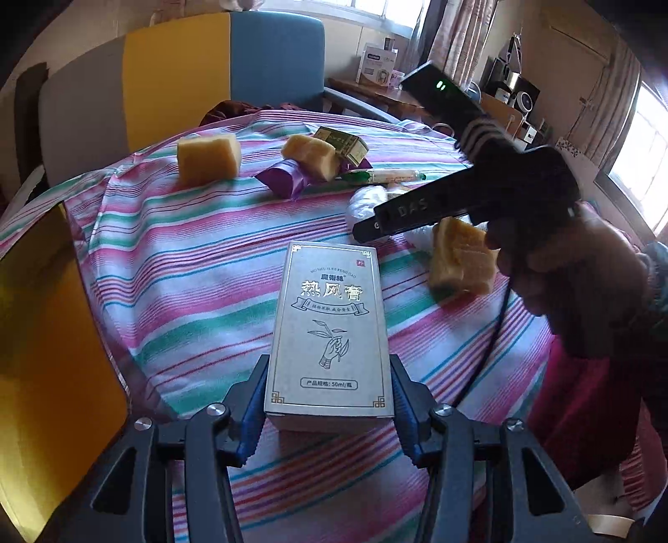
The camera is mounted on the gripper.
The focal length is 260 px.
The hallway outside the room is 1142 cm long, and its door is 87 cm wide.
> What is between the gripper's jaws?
A pale box with Chinese writing is between the gripper's jaws.
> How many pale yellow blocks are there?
There are three pale yellow blocks.
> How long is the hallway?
1142 cm
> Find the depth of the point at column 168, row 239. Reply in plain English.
In camera coordinates, the point at column 168, row 239 has a depth of 196 mm.
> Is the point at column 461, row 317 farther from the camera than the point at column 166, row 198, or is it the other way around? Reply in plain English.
As for the point at column 461, row 317 and the point at column 166, row 198, the farther away is the point at column 166, row 198.
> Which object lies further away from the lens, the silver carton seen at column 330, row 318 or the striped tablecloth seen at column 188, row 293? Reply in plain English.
Between the silver carton seen at column 330, row 318 and the striped tablecloth seen at column 188, row 293, the more distant from the lens is the striped tablecloth.
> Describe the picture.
A black gripper is around a pale box with Chinese writing on a striped cloth, with yellow blocks and a purple wrapper behind it and a hand holding a black device on the right.
